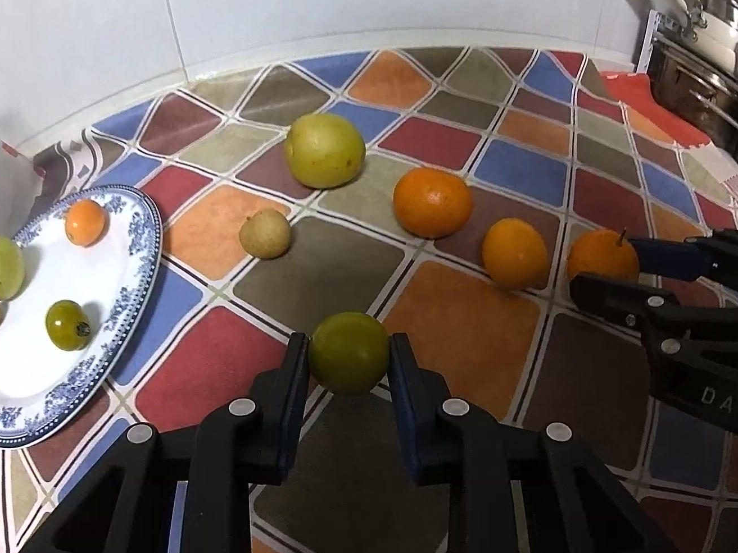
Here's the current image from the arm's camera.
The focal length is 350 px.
If your backpack had only a little room left, which would be harder to squeeze in: the green apple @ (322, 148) or the small tan fruit @ (266, 234)?
Answer: the green apple
At the same range, which of the green apple or the small tan fruit @ (266, 234) would return fewer points to a depth camera?
Answer: the small tan fruit
Treating the picture as a map oriented with south at the top, which is further south: the green apple or the small tan fruit @ (266, 234)?
Answer: the green apple
For someone facing the lens head-on, which arm, right or left, could reach the blue-rimmed white plate @ (116, 280) without crossing their body?
Answer: right
